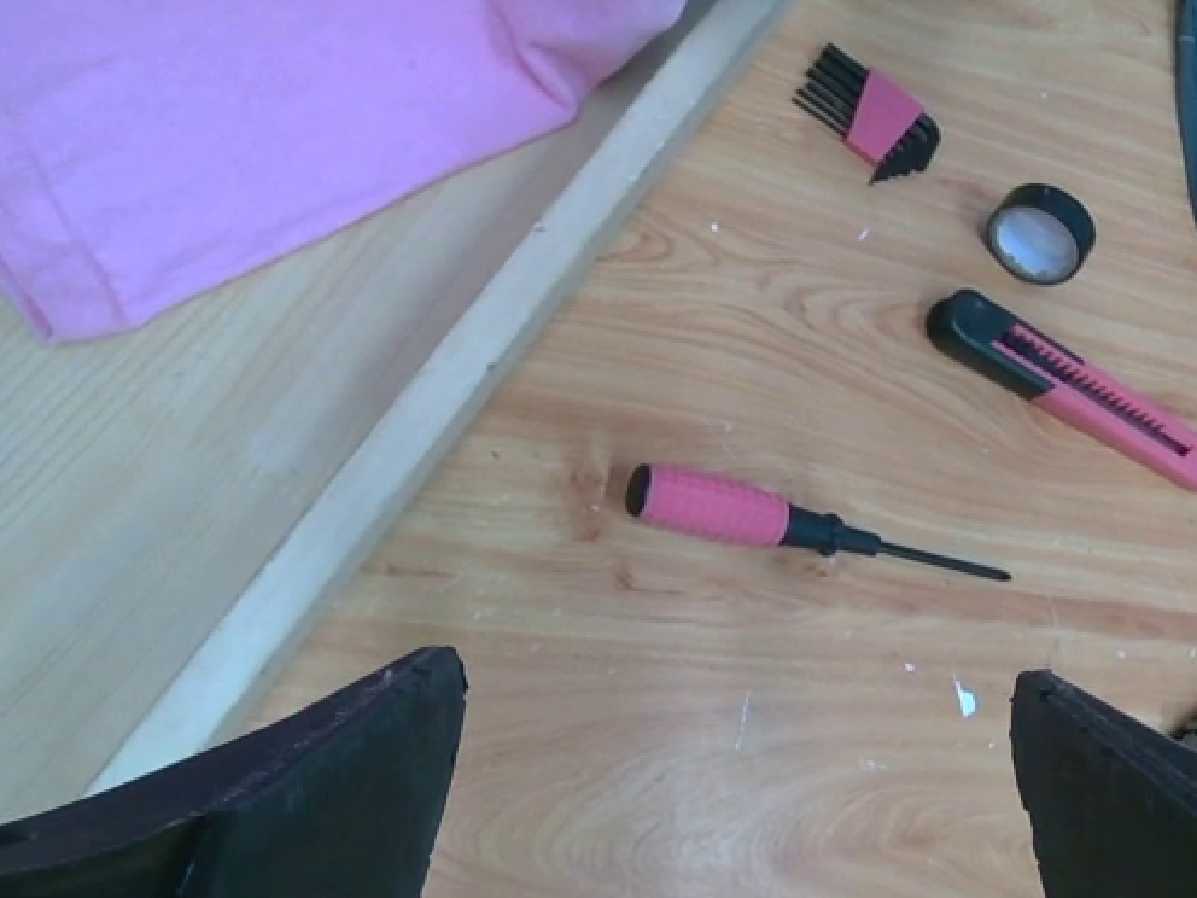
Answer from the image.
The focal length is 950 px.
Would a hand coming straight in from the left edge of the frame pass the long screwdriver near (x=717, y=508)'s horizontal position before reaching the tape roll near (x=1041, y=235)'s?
yes
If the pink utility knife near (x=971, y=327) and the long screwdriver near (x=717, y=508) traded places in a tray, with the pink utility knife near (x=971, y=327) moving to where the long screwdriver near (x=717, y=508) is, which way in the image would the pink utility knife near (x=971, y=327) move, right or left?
left
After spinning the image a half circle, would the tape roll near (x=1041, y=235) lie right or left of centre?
left
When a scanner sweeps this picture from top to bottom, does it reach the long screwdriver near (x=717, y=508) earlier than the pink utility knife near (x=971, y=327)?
no
